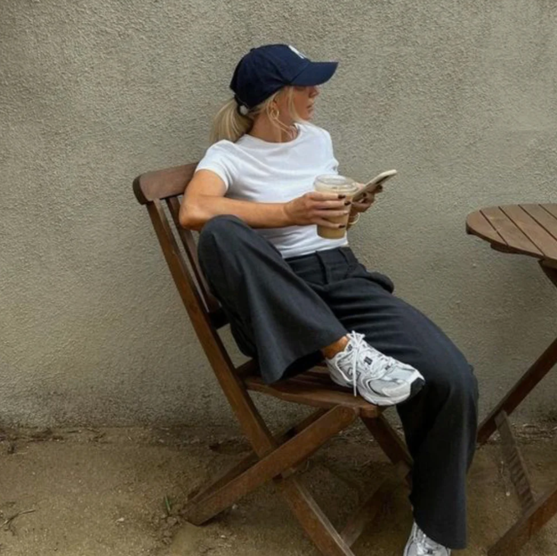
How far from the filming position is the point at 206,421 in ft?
9.73

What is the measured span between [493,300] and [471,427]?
88 centimetres

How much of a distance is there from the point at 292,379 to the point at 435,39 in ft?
4.17

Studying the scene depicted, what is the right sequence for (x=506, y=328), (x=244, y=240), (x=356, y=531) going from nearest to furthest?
(x=244, y=240), (x=356, y=531), (x=506, y=328)

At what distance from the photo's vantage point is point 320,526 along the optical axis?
2158 mm

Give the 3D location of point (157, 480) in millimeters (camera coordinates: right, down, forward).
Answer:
(-440, 736, 2693)

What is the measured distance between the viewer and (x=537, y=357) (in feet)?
9.53

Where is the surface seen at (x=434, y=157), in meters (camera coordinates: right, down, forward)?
(0.56, -0.43, 2.65)

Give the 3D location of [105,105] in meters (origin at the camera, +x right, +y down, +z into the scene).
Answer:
(-0.61, -0.60, 2.59)

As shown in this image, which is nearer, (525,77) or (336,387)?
(336,387)

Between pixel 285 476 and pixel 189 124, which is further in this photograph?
pixel 189 124

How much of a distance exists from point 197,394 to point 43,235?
848 mm

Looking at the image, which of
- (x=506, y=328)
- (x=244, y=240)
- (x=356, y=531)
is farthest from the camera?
(x=506, y=328)

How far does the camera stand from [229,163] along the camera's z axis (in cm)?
220

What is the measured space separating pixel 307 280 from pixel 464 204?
0.80m

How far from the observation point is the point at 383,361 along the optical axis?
197 cm

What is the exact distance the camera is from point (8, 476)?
2693mm

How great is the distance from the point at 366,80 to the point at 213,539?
5.35 feet

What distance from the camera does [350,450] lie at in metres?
2.91

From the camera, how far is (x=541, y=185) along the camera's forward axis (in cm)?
270

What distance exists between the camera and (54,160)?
2.64 meters

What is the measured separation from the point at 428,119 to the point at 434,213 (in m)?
0.34
